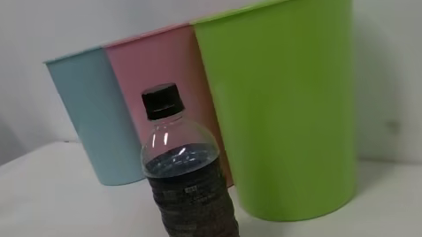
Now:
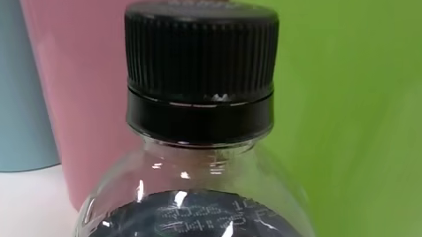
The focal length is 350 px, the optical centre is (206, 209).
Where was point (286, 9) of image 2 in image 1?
[216, 70]
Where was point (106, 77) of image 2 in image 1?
hidden
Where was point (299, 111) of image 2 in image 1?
[235, 109]
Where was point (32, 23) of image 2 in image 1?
[127, 98]
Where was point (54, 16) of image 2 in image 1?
[135, 93]
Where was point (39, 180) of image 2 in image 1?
[141, 185]
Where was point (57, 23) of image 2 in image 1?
[137, 96]
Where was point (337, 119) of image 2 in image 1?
[249, 108]
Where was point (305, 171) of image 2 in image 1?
[247, 135]
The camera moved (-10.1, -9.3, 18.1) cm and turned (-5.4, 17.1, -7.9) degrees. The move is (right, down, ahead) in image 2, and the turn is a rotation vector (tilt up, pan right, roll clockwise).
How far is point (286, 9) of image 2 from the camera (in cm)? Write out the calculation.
Same point in image 1: (216, 70)
Lens distortion: small
With the camera's turn undone = (216, 70) rotated by (5.4, -17.1, 7.9) degrees = (131, 21)
Parallax in x = 131 − 286 = -155 px
Pixels from centre = 131 − 206 = -75 px
Depth = (focal length × move right − pixels from centre × move ahead) / parallax = (350 × (-10.1) − (-75) × 18.1) / (-155) = (-3535 − (-1357.5)) / (-155) = -2177.5 / (-155) = 14.0 cm
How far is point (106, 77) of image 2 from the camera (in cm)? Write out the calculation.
Same point in image 1: hidden, so can't triangulate
Depth by eye ≈ 21.7 cm
